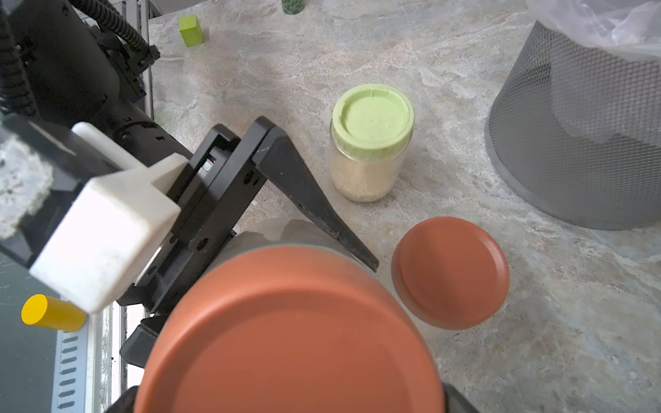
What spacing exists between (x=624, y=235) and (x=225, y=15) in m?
0.654

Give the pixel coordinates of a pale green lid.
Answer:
[372, 123]

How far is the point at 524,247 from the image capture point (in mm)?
397

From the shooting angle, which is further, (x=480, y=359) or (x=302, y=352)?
(x=480, y=359)

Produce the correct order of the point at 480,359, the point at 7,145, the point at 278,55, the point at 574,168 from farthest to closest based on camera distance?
the point at 278,55 → the point at 574,168 → the point at 480,359 → the point at 7,145

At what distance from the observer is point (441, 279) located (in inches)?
10.49

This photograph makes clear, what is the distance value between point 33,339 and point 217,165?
0.390m

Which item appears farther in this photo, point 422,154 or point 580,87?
point 422,154

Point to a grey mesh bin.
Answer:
(628, 113)

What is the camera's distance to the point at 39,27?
4.73 inches

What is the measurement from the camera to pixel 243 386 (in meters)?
0.075

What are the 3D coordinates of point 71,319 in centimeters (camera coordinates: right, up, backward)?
(-29.7, -12.1, -32.1)

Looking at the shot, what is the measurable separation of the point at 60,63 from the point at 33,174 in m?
0.094

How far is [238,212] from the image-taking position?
16.7 cm

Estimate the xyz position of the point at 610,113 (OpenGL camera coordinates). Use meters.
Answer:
(0.225, 0.071, -0.303)

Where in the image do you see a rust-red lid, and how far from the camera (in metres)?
(450, 272), 0.269 metres

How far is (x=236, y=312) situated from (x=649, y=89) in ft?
1.101

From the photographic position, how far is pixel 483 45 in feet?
1.758

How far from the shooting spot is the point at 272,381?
77mm

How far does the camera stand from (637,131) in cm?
30.5
